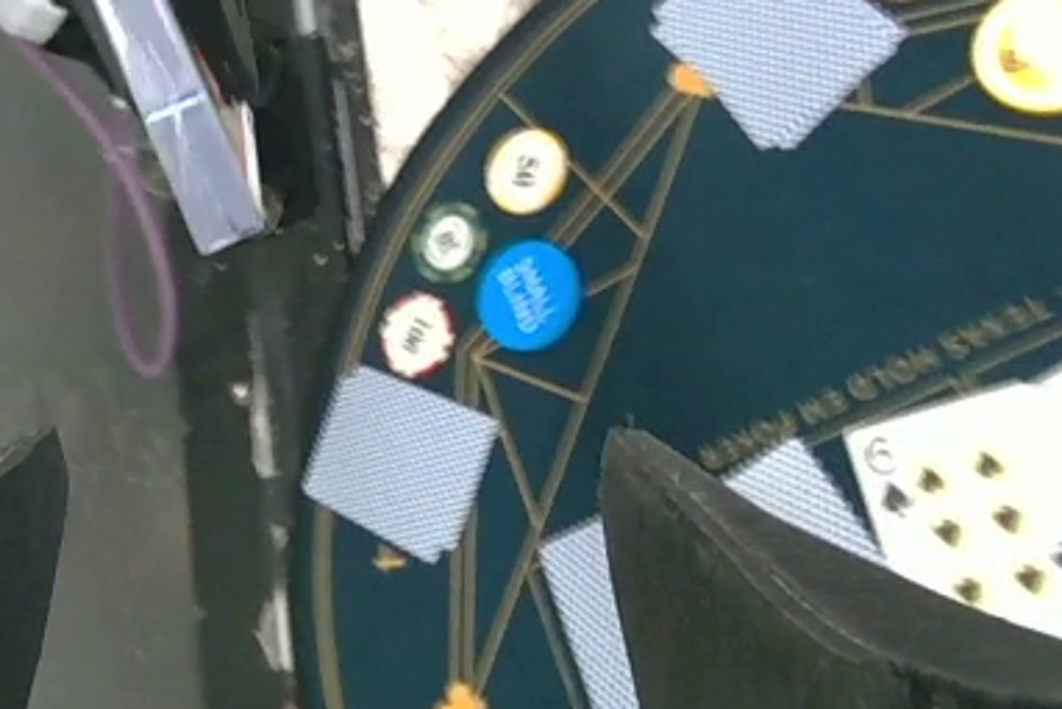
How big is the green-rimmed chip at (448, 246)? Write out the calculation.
Actual span ≈ 3.9 cm
Opposite edges: (448, 204), (448, 282)
Span in the image = 282 - 204 = 78 px
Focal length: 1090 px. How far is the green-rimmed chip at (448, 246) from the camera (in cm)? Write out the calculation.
Depth = focal length * actual span / span in the image = 1090 * 3.9 / 78 = 54.5 cm
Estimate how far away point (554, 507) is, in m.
0.469
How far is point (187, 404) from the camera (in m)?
0.617
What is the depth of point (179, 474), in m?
0.610
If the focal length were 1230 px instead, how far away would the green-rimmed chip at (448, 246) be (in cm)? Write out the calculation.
Depth = focal length * actual span / span in the image = 1230 * 3.9 / 78 = 61.5 cm
